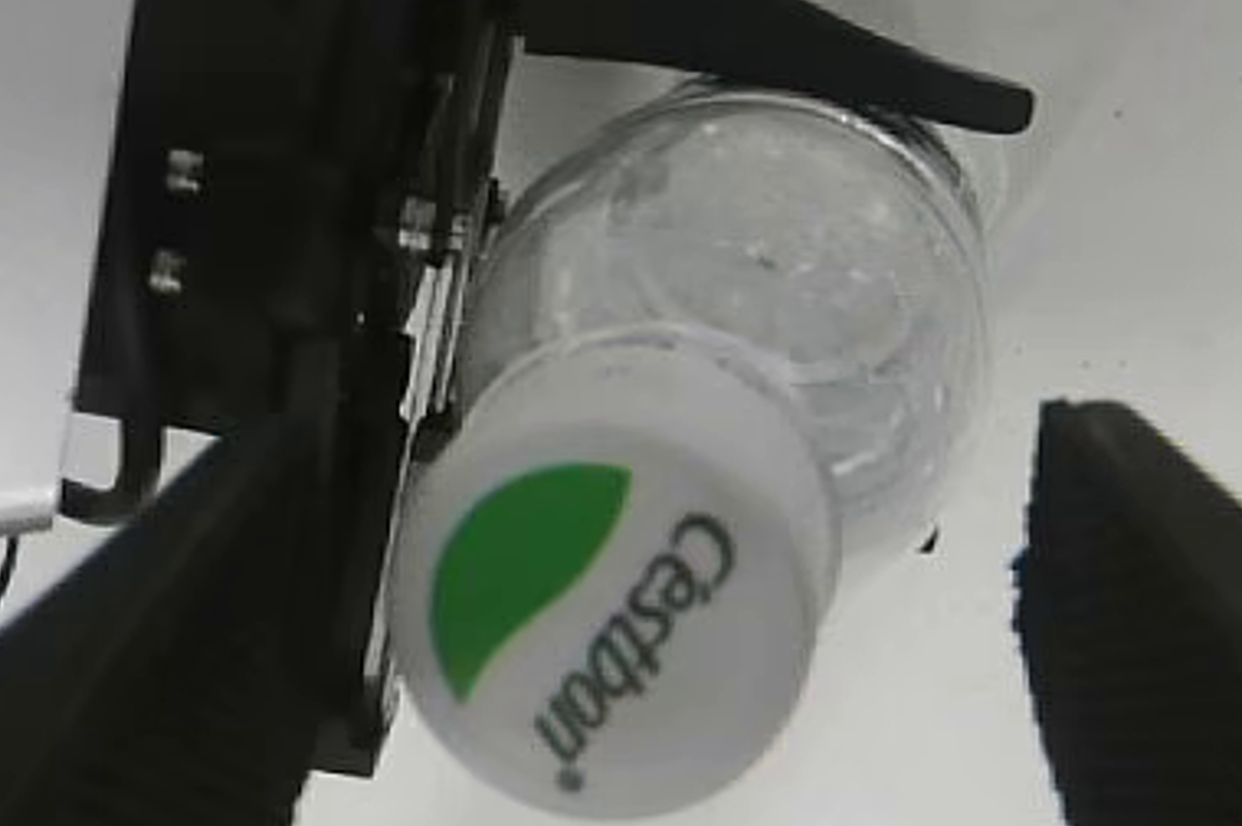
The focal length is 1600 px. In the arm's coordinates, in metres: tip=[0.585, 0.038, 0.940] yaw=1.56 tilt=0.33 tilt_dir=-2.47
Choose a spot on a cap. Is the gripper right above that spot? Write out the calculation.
Cap: pixel (607, 588)
Spot straight below the gripper: (677, 533)
Gap right in the image ≈ -0.003 m
Gap up in the image ≈ -0.001 m
Image right, in the arm's axes = (cos(yaw), sin(yaw)) = (cos(1.56), sin(1.56)) = (0.011, 1.000)
Image up, in the arm's axes = (-sin(yaw), cos(yaw)) = (-1.000, 0.011)
Move = gap right × image right + gap up × image up = -0.003 × (0.011, 1.000) + (-0.001) × (-1.000, 0.011) = (0.001, -0.003) m
New position = tip + move = (0.585, 0.038) + (0.001, -0.003) = (0.586, 0.035) m
Length of the move = √(0.001² + (-0.003)²) = 0.003 m
Lined up (within 0.02 m)? 0.003 < 0.02, so yes
